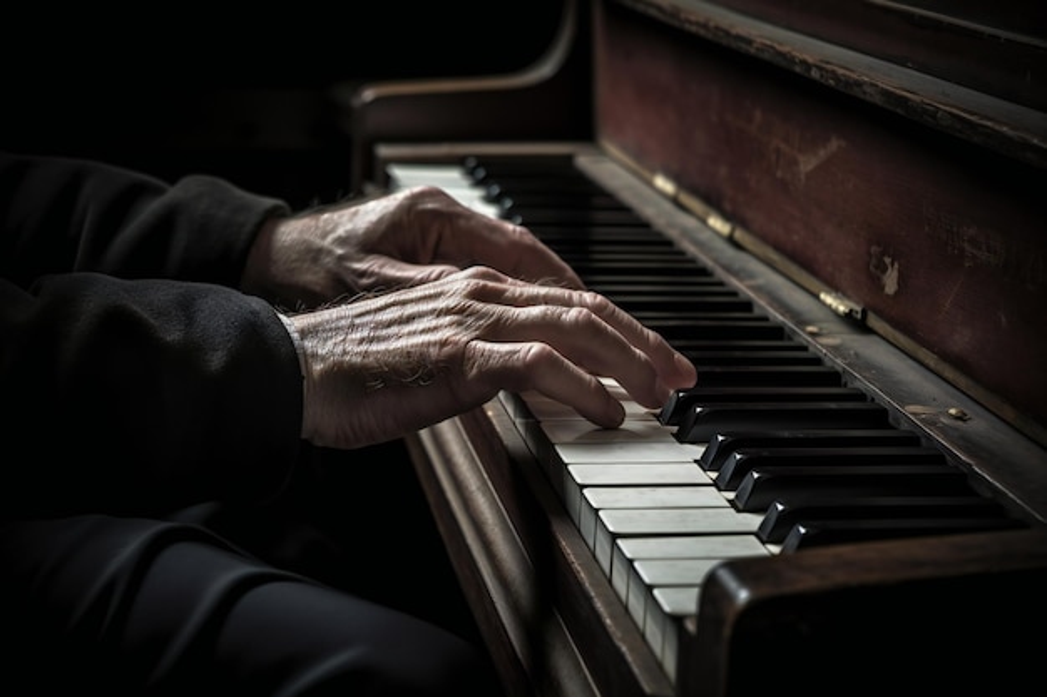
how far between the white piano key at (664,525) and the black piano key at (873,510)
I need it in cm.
It comes to 6.8 centimeters.
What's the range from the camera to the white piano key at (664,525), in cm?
That's 66.0 centimeters.
